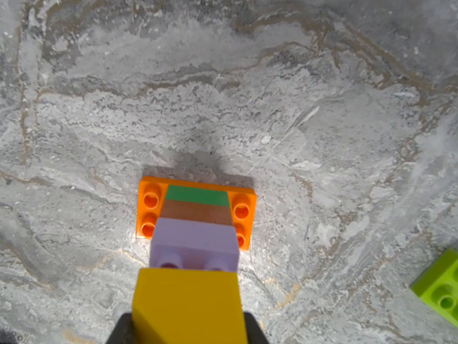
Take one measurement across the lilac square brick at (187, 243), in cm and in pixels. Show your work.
Real size ≈ 3.3 cm
Endpoints: (151, 242), (238, 246)
Apparent size = √((238 − 151)² + (246 − 242)²) = 87 px
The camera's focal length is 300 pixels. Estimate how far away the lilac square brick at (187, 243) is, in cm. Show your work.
Depth = focal length × real size ÷ apparent size = 300 × 3.3 ÷ 87 = 11.4 cm
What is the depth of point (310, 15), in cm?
15.0
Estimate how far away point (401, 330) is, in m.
0.185
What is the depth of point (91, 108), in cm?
16.3
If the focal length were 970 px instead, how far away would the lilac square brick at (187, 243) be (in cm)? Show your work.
Depth = focal length × real size ÷ apparent size = 970 × 3.3 ÷ 87 = 36.8 cm
